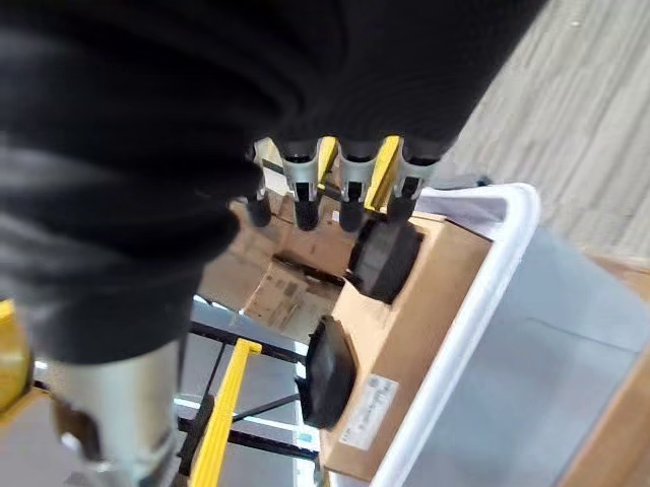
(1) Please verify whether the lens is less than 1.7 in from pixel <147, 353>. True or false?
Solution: False
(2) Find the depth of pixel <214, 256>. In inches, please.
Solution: ~3.1 in
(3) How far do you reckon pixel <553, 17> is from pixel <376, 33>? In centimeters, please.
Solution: ~161.5 cm
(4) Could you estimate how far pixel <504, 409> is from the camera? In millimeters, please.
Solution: ~434 mm
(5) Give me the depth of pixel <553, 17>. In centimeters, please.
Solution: ~114.2 cm
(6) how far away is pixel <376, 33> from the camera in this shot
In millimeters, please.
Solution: ~63 mm
